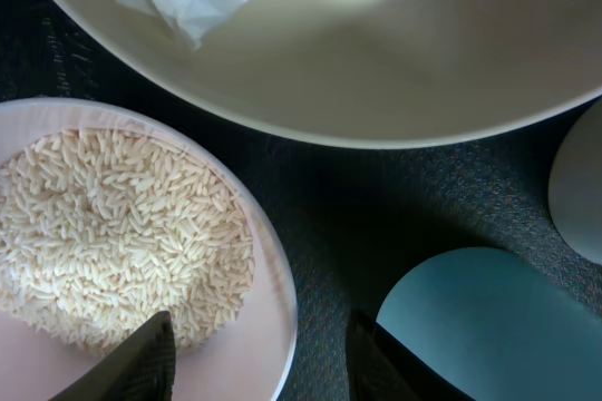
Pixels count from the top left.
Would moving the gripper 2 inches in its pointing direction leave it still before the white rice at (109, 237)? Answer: no
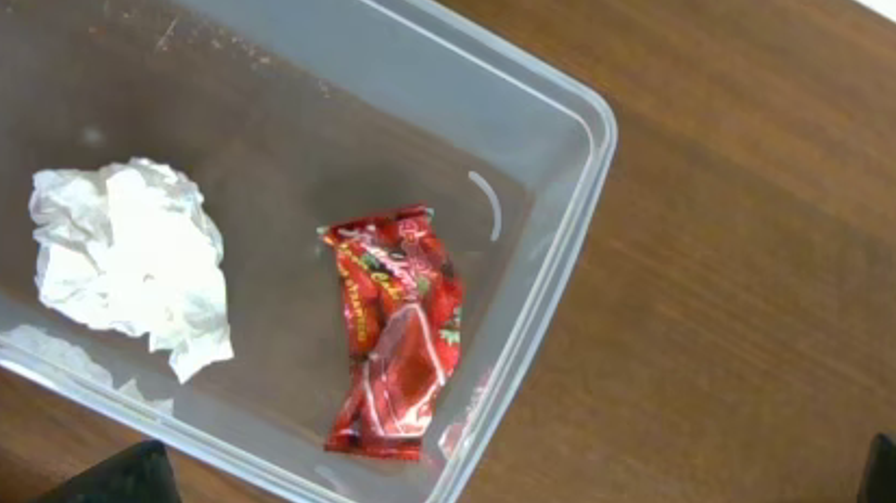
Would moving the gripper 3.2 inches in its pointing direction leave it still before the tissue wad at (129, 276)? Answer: yes
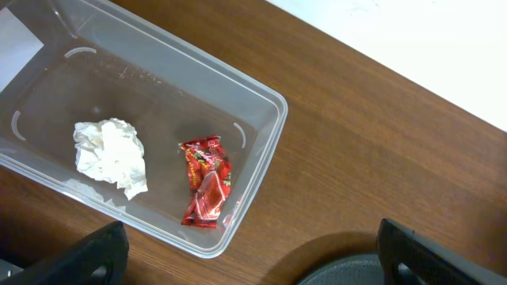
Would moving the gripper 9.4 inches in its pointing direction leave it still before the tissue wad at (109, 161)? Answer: no
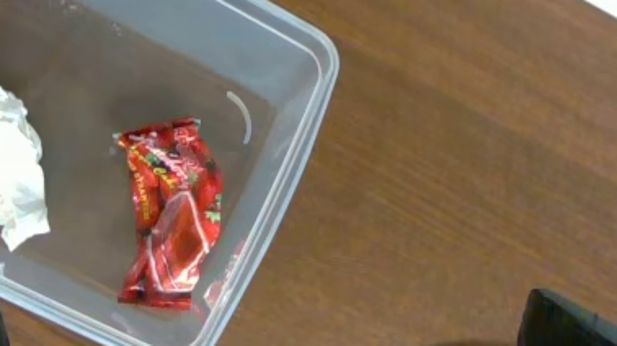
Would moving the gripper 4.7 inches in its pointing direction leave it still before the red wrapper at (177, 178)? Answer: yes
